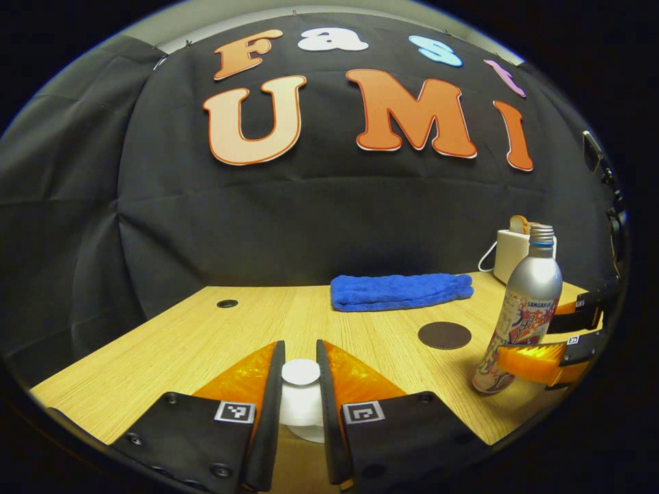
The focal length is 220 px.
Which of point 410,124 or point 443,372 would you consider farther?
point 410,124

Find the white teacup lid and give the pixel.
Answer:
(301, 407)

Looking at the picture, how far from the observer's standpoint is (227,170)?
47.2 cm

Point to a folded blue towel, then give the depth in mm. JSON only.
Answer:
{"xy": [402, 290], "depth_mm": 489}

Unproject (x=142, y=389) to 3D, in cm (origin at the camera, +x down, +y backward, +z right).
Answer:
(21.5, -14.4, -23.2)

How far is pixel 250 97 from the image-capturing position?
1.359 feet

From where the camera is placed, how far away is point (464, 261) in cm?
60.3

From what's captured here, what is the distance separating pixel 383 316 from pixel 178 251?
1.830 ft

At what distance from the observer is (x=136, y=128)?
0.357 m

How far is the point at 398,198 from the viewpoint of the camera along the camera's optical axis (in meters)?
0.542

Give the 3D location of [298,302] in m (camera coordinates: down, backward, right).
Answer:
(0.151, -0.508, -0.073)

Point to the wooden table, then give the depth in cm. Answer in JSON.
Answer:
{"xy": [186, 342], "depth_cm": 29.7}

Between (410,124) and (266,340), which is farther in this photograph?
(410,124)

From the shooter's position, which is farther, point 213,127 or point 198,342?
point 213,127

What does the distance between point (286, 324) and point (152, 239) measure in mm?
467

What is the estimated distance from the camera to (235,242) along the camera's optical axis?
537 millimetres

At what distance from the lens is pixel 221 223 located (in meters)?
0.512

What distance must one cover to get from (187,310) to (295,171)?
471 mm

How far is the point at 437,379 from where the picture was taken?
211 millimetres

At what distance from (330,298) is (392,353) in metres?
0.261

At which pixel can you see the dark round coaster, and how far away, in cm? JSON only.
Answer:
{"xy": [443, 335], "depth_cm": 32.1}

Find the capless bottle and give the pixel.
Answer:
(525, 305)
